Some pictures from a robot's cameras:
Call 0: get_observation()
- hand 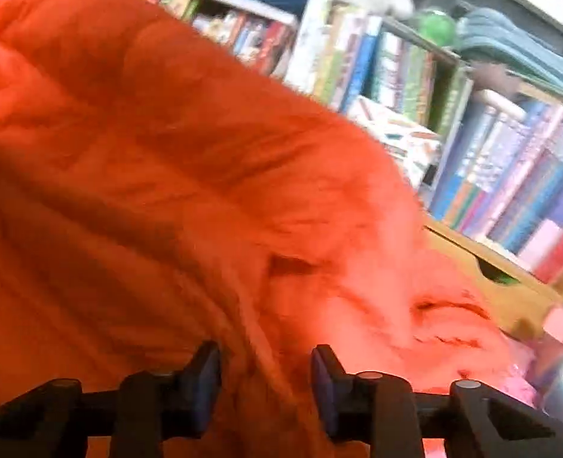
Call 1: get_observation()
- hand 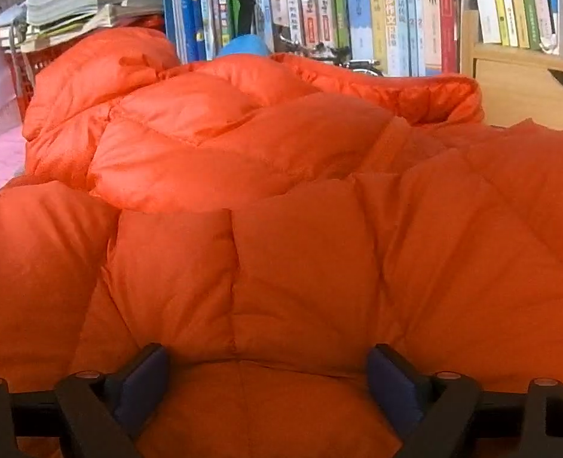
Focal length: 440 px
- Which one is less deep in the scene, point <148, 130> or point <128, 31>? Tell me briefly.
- That's point <148, 130>.
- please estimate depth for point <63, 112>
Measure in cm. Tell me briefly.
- Maybe 25.5 cm.
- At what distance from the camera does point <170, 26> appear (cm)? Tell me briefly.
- About 51.3 cm.
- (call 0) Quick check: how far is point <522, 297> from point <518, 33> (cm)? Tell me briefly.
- The distance is about 37.3 cm.
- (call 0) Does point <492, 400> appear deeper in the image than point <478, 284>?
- No
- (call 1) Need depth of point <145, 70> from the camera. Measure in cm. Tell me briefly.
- Looks like 26.4 cm.
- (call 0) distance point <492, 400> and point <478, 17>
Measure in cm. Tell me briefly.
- That's roughly 63.3 cm.
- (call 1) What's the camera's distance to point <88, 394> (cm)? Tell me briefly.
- Looks like 8.0 cm.
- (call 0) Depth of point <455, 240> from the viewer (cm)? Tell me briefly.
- Point <455, 240> sits about 53.1 cm away.
